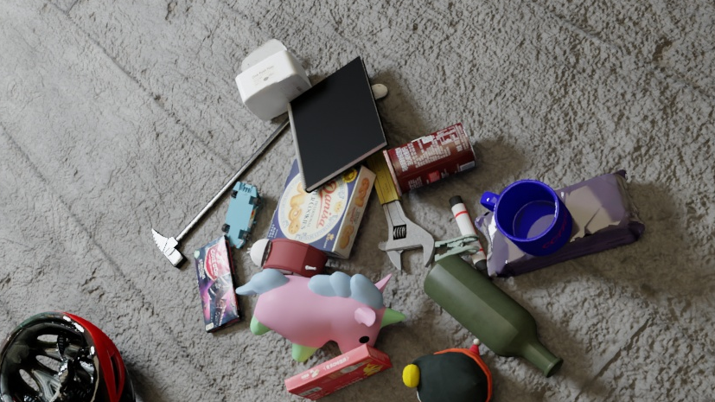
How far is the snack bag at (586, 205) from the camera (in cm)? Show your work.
Endpoints: (486, 266), (642, 222)
True size ~ 21.7 cm
Size in the image = sqrt((642 - 486)**2 + (266 - 222)**2) = 162 px
Focal length ~ 790 px
Depth = focal length * true size / size in the image = 790 * 21.7 / 162 = 105.8 cm
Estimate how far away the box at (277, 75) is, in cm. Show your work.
Endpoints: (245, 105), (295, 56)
True size ~ 11.9 cm
Size in the image = sqrt((295 - 245)**2 + (105 - 56)**2) = 70 px
Depth = focal length * true size / size in the image = 790 * 11.9 / 70 = 134.3 cm
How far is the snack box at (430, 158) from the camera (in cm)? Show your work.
Endpoints: (391, 174), (472, 144)
True size ~ 12.7 cm
Size in the image = sqrt((472 - 391)**2 + (174 - 144)**2) = 86 px
Depth = focal length * true size / size in the image = 790 * 12.7 / 86 = 116.7 cm
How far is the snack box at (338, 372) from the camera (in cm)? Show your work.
Endpoints: (289, 392), (383, 352)
True size ~ 14.5 cm
Size in the image = sqrt((383 - 289)**2 + (392 - 352)**2) = 102 px
Depth = focal length * true size / size in the image = 790 * 14.5 / 102 = 112.3 cm
